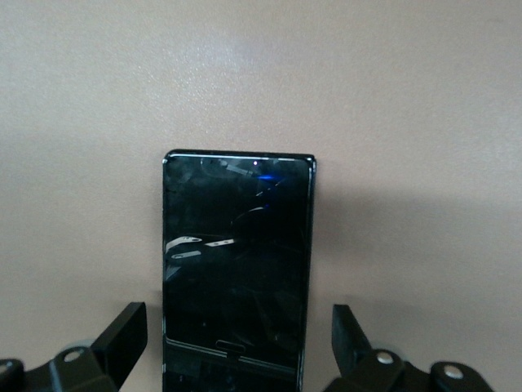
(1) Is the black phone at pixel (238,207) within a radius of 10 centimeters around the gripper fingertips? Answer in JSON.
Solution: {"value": true}
